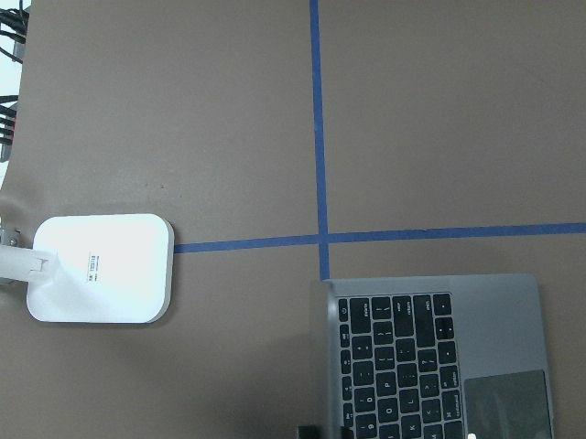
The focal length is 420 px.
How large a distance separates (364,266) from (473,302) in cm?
10.6

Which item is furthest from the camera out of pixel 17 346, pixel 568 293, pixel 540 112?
pixel 17 346

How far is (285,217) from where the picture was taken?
0.46 metres

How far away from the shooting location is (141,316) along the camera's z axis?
45.7 centimetres

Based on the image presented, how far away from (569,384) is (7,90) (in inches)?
30.17

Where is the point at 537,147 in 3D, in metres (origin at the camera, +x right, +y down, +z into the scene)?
(0.246, -0.074, 0.428)

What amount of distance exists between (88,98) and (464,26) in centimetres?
46.0

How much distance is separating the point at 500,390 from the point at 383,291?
0.14 meters

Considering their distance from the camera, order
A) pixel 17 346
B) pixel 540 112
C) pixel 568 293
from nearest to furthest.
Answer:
1. pixel 568 293
2. pixel 540 112
3. pixel 17 346

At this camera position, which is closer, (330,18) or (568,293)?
(568,293)

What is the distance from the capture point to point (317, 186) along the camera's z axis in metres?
0.46

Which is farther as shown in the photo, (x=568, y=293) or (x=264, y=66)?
(x=264, y=66)

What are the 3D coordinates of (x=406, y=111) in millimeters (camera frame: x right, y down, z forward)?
(124, -120, 461)

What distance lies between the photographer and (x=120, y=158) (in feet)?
1.69

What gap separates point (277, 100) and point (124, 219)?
8.73 inches

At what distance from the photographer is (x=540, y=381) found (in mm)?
381

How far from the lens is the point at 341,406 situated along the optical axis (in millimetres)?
322

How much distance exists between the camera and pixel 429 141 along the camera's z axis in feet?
1.48

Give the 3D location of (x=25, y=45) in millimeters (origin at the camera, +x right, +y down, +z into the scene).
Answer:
(-369, -243, 583)

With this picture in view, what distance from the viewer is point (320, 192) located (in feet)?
1.51

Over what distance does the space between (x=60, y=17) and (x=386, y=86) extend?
0.45m

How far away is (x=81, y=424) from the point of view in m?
0.46

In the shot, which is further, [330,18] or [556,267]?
[330,18]
